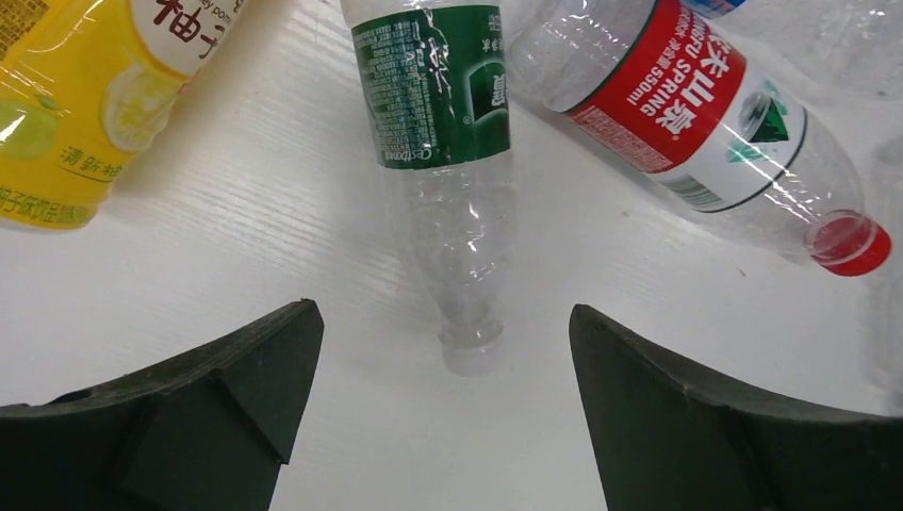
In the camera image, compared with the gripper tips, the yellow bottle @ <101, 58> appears higher.
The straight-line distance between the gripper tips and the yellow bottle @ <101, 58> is 14.2 cm.
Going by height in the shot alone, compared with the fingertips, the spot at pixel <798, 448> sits lower.
